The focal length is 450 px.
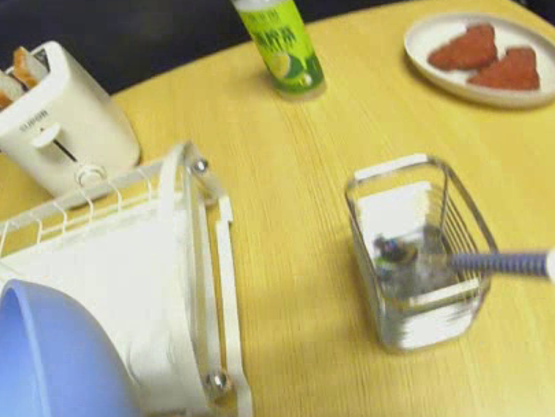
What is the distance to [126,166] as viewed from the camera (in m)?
0.50

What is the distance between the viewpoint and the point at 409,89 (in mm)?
492

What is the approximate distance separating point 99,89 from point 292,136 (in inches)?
10.12

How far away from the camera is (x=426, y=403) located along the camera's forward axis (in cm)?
27.0

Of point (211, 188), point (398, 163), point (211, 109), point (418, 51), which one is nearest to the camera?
point (398, 163)

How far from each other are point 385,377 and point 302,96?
0.36m

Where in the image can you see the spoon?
[472, 261]

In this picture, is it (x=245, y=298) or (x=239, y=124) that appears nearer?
(x=245, y=298)

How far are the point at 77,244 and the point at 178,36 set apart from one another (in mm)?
446

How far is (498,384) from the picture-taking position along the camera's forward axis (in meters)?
0.26

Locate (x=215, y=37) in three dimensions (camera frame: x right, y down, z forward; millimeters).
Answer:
(-82, -330, 704)

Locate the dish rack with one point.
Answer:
[77, 284]

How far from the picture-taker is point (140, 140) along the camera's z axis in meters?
0.57

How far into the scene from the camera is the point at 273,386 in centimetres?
31.0

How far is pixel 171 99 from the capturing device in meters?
0.62

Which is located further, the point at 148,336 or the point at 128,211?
the point at 128,211

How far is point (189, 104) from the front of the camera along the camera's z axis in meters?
0.59

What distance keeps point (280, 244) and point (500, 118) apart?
28.6cm

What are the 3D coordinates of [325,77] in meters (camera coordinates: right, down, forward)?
(0.069, -0.187, 0.544)

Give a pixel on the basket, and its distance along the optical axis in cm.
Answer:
[417,251], 33.2 cm
